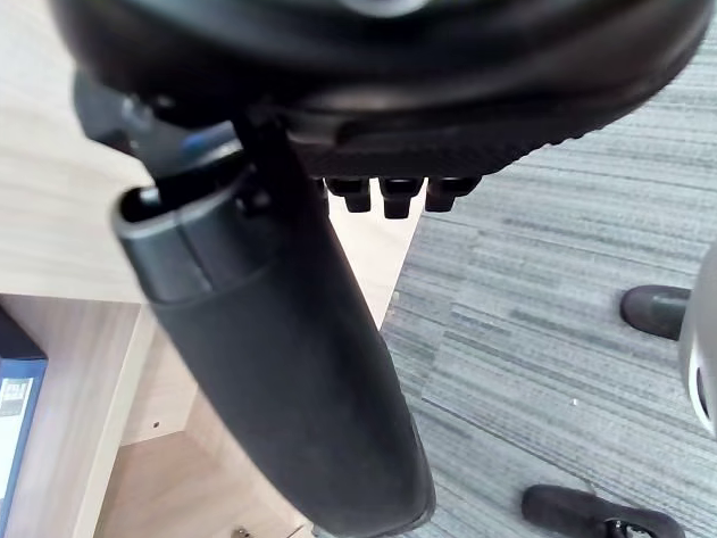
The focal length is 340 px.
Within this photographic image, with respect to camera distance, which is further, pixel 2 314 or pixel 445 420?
pixel 445 420

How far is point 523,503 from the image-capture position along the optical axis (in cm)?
51.2

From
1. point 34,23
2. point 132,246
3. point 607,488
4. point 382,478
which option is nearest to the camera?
point 132,246

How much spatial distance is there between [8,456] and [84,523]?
125 millimetres

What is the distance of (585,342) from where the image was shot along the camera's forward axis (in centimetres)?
50.7

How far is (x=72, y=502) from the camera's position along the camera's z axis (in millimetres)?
291

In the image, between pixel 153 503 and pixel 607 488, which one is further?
pixel 153 503

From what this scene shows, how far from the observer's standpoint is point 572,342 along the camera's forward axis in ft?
1.690

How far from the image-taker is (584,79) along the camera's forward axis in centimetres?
4.7

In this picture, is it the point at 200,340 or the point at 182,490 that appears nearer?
the point at 200,340

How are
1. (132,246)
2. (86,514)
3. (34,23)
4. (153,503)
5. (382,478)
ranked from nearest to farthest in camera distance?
(132,246) < (382,478) < (34,23) < (86,514) < (153,503)

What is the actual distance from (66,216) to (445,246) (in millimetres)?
546

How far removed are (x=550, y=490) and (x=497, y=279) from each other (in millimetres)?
323

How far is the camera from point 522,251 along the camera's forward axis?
56.7cm

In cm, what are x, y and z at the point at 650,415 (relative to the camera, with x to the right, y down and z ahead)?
(40.2, 20.2, 45.9)

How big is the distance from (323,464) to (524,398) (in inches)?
22.33

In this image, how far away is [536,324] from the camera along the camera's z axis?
54.2 cm

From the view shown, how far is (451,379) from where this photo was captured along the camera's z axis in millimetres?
595

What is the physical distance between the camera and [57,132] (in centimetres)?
18.7

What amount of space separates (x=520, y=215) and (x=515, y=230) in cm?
2.6

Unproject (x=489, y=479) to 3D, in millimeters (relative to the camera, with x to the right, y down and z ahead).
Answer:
(210, 338, 545)

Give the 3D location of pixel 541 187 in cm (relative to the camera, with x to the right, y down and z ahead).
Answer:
(30.5, -13.6, 56.6)

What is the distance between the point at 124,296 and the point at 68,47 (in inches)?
9.34
